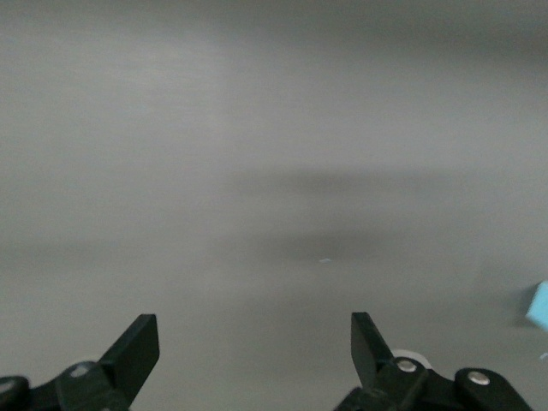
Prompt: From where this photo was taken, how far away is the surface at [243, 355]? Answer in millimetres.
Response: 476 millimetres.

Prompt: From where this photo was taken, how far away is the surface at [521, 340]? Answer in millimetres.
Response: 511 millimetres.

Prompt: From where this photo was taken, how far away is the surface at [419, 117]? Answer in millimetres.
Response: 410 millimetres.

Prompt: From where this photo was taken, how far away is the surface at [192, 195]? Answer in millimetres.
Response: 411 millimetres.

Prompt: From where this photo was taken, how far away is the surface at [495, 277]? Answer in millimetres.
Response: 479 millimetres.

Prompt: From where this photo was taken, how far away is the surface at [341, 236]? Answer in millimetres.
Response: 441 millimetres.

